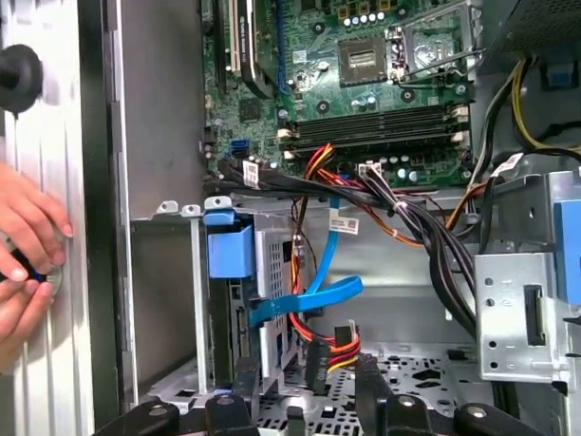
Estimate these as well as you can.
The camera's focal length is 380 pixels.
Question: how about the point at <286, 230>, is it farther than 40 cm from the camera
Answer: No

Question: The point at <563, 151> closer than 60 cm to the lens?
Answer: Yes

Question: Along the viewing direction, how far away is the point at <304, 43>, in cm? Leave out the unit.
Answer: 35.6

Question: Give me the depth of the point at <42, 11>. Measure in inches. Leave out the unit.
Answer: 18.1

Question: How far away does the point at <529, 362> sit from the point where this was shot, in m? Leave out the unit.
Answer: 0.176

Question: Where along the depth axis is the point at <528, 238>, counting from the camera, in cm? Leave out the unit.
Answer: 20.5

